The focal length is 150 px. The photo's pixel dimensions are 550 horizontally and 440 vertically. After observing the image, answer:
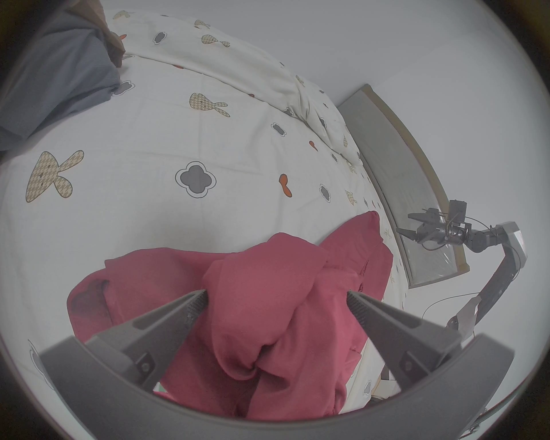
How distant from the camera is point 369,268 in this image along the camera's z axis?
32.1cm

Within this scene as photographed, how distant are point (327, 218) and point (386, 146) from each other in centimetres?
94.3

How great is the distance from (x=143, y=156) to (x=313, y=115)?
0.51 m

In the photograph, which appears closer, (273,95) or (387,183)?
(273,95)

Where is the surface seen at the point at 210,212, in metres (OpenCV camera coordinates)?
(-0.070, -0.009, 0.154)

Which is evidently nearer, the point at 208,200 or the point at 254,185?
the point at 208,200

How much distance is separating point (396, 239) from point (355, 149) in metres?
0.63

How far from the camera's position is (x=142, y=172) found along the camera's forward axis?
0.391 feet

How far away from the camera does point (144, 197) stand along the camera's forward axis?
11.5cm

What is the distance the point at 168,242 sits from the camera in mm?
117

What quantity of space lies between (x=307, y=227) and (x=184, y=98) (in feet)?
1.03

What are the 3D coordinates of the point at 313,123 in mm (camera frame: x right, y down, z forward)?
(136, -343, 457)

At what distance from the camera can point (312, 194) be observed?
0.989ft

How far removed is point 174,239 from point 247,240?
7.7 centimetres

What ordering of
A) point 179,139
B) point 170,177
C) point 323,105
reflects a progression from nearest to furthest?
1. point 170,177
2. point 179,139
3. point 323,105

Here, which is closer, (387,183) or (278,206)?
(278,206)

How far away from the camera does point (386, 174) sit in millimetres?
816

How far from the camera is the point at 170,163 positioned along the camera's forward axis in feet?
0.47

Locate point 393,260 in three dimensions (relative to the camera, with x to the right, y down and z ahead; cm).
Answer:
(56.3, 18.7, 57.5)

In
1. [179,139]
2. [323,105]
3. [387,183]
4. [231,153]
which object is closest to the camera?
[179,139]

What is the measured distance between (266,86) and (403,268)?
1.11 m

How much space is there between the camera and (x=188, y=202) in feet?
0.47

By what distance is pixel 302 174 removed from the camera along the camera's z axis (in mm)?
307
